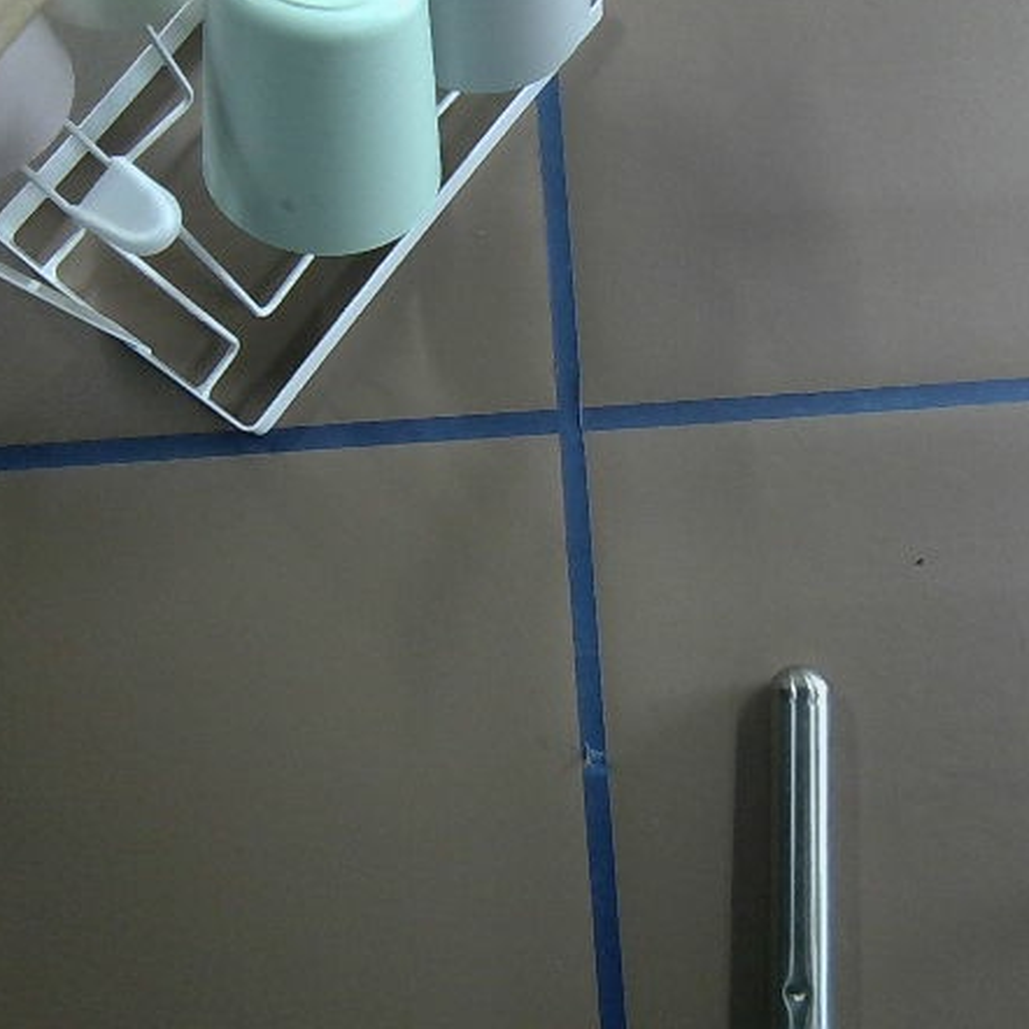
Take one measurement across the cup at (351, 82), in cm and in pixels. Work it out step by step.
Real span ≈ 6.3 cm
Endpoints: (206, 82), (434, 82)
Span in the image = 434 - 206 = 228 px
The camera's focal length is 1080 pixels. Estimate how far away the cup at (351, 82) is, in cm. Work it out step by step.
Distance = focal length · real span / span in the image = 1080 · 6.3 / 228 = 29.8 cm
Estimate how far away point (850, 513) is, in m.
0.434
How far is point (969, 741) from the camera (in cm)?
42.8
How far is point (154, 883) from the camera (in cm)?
40.9
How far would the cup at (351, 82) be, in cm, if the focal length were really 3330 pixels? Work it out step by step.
Distance = focal length · real span / span in the image = 3330 · 6.3 / 228 = 92.0 cm
